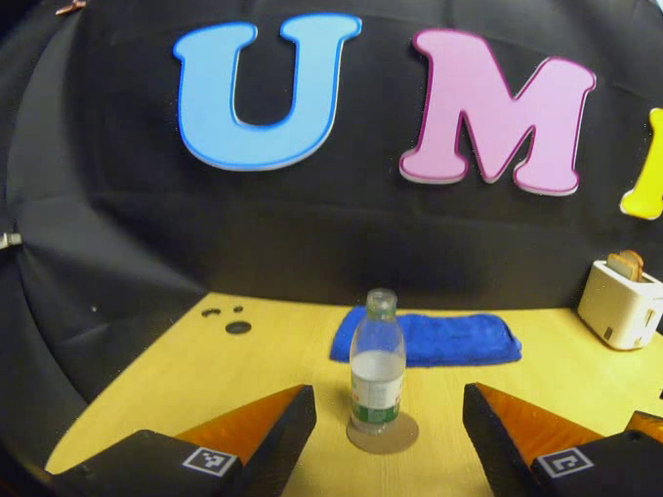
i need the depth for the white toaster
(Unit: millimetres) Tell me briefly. Roughly 388 mm.
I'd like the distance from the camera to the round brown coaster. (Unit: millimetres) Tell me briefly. 298 mm from the camera.
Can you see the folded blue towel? Yep
